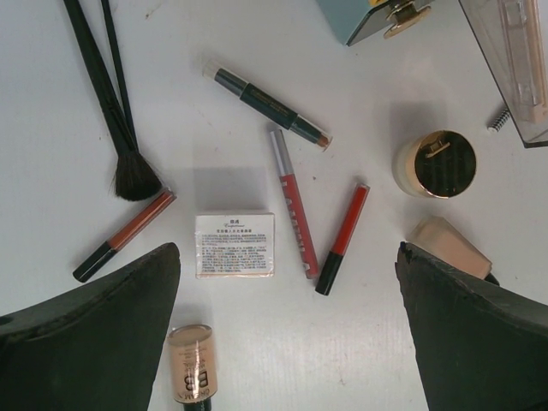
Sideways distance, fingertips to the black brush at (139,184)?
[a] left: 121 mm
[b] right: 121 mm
[a] left: 121 mm
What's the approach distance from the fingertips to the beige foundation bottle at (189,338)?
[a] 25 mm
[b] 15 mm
[a] 25 mm
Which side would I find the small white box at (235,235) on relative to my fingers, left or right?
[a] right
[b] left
[b] left
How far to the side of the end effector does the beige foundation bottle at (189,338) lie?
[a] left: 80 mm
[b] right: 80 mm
[a] left: 80 mm
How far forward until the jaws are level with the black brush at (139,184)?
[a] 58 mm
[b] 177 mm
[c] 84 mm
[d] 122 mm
[d] 122 mm
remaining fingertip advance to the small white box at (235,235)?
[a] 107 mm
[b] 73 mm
[b] 73 mm
